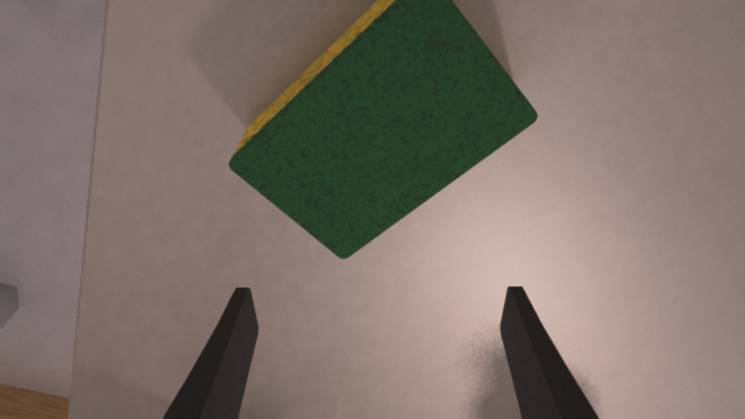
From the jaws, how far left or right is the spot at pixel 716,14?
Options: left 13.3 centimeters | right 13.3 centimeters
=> right 13.3 centimeters
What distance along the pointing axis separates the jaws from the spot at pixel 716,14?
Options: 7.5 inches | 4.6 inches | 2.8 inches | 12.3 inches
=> 4.6 inches
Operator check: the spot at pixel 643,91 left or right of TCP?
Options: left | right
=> right
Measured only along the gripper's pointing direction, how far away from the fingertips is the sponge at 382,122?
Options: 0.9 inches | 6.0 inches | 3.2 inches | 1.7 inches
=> 3.2 inches
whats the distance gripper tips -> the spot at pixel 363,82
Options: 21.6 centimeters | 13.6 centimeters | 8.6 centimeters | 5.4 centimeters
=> 8.6 centimeters
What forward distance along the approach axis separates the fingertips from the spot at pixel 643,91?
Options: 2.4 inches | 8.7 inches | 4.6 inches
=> 4.6 inches
